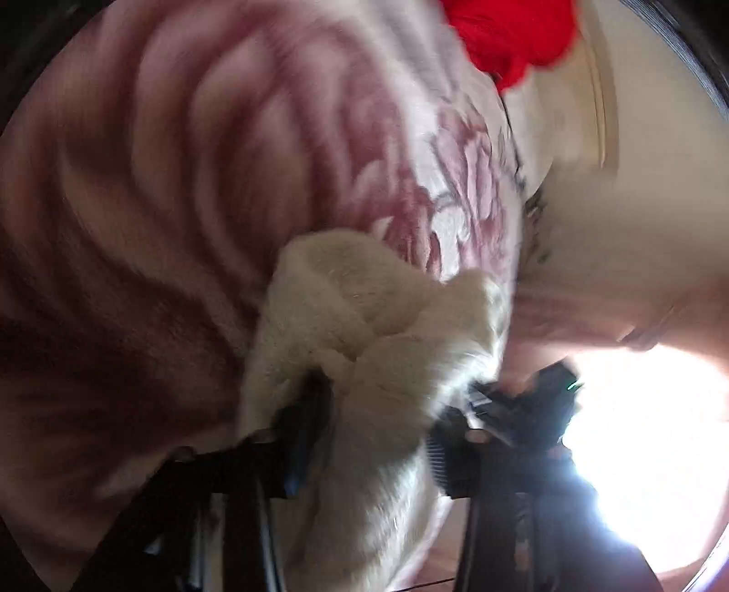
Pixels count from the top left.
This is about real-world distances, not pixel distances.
Input: Please compute the straight-line distance between the point at (x=595, y=306) and the point at (x=353, y=138). A rough figure will do.
Output: about 178 cm
Input: Let me know the depth of the point at (x=331, y=182). A rough figure will do.
Output: about 15 cm
Input: Of the two, the point at (x=595, y=306) and the point at (x=557, y=140), which is closest to the camera?
Output: the point at (x=557, y=140)
Input: The point at (x=381, y=119) is how far from the camera? A rough figure will do.
Output: about 18 cm
Input: Which is farther from the spot the photo was taken from, the point at (x=353, y=138) or the point at (x=245, y=125)?
Output: the point at (x=353, y=138)
Input: I want to know how far the point at (x=256, y=278) is from the camera. A rough figure will do.
Output: about 12 cm
Input: How far from the point at (x=245, y=125) is the point at (x=331, y=182)? A rough figure will do.
Output: about 6 cm
